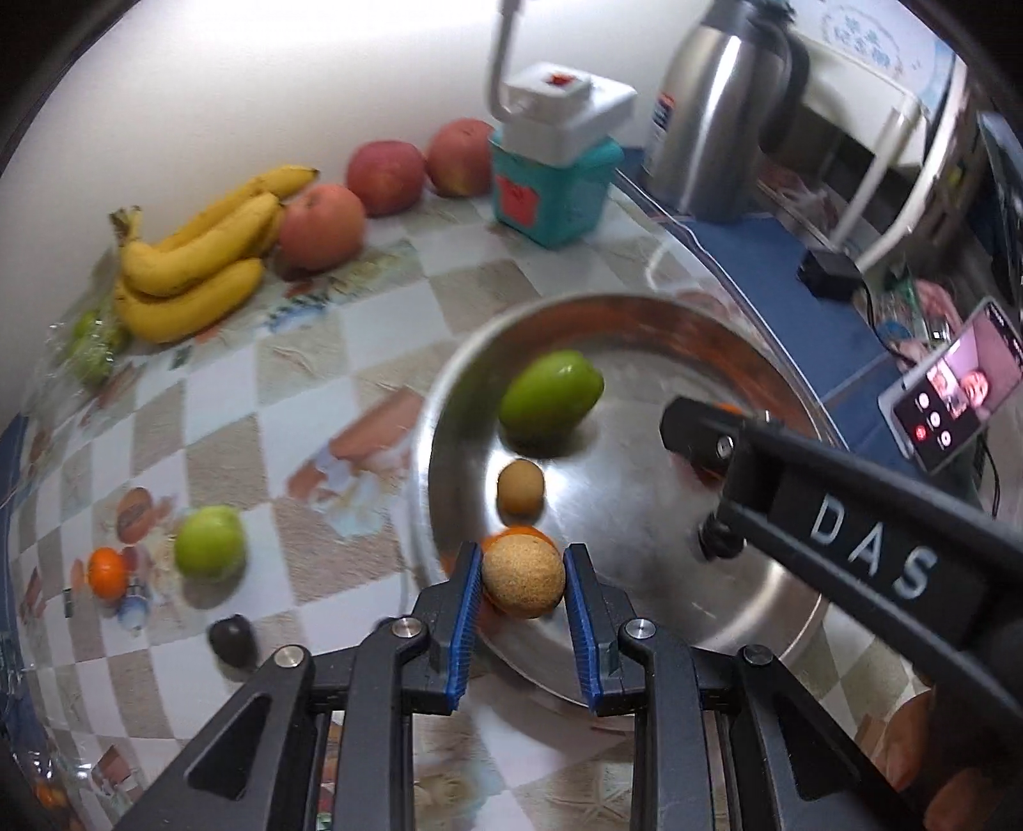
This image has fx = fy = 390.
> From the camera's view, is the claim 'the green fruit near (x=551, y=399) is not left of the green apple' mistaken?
no
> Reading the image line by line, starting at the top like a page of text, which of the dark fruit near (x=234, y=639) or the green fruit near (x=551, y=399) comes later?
the dark fruit
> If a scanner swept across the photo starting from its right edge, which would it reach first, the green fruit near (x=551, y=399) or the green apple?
the green fruit
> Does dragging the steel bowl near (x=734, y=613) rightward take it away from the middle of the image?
yes
